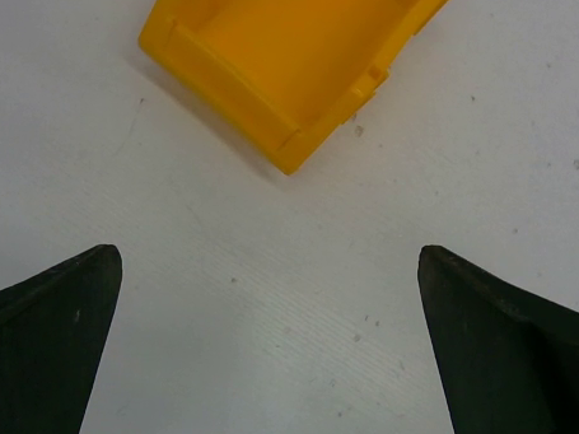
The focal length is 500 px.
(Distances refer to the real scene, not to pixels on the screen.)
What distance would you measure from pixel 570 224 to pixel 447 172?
10.6 centimetres

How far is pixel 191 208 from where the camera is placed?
0.982 feet

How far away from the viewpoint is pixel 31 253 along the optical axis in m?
0.273

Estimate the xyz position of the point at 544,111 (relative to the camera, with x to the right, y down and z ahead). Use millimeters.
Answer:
(198, -82, 380)

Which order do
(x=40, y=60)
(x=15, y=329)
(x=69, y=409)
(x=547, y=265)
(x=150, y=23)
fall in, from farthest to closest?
(x=547, y=265) → (x=40, y=60) → (x=150, y=23) → (x=69, y=409) → (x=15, y=329)

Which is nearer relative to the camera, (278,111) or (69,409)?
(69,409)

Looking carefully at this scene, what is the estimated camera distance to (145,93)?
1.002 feet

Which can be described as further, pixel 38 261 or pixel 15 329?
pixel 38 261

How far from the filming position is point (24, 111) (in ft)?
0.938

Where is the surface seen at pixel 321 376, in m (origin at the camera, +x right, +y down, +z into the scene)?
(0.019, 0.095, 0.300)

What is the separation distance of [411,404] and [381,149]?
16.5 cm

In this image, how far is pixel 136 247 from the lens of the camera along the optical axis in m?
0.287

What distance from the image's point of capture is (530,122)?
1.228 feet

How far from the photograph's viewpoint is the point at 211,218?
30.1 cm

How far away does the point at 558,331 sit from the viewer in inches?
3.15

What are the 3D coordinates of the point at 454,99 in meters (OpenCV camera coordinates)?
(0.122, -0.087, 0.362)

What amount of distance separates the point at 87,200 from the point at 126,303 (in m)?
0.063

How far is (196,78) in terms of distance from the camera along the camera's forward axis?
0.283 meters

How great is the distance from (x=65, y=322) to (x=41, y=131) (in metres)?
0.206

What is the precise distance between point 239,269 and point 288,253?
0.103 ft

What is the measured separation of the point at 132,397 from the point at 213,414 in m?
0.045

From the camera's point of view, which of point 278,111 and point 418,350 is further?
point 418,350

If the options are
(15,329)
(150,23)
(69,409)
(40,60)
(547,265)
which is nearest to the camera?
(15,329)
